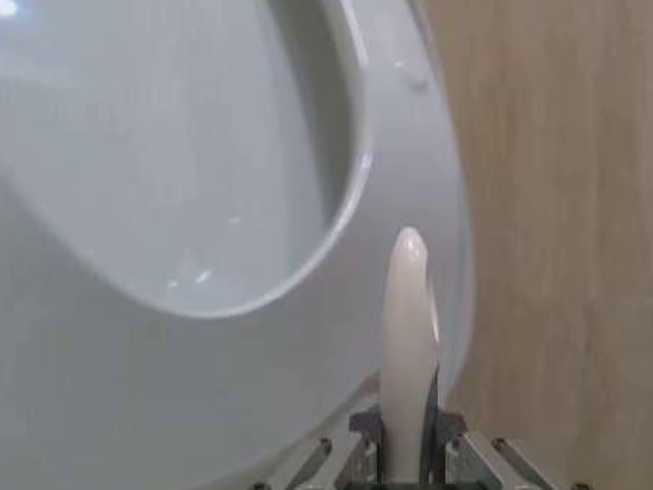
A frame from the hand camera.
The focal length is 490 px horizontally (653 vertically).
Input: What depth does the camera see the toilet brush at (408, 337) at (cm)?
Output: About 17 cm from the camera.
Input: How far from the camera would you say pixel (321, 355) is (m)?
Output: Around 0.26 m.
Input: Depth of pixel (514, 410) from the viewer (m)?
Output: It's roughly 0.60 m from the lens.
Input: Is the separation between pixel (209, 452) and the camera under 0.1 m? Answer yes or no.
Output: no
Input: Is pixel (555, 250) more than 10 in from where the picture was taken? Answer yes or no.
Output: yes
